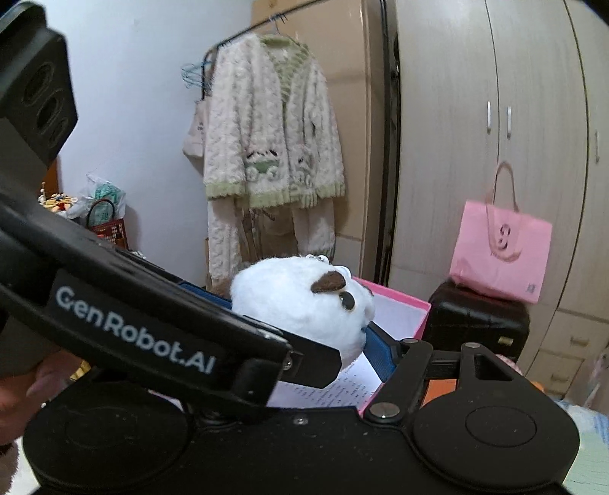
1. Which of the point at (277,171) and the point at (157,112) is at the greater distance from the camera?
[A] the point at (277,171)
[B] the point at (157,112)
B
2. Estimate how far from the lens the point at (345,68) is.
[A] 39 in
[B] 83 in
[C] 9 in
[D] 18 in
A
3. Give me the depth of the point at (302,304).
[A] 4 in
[B] 5 in
B
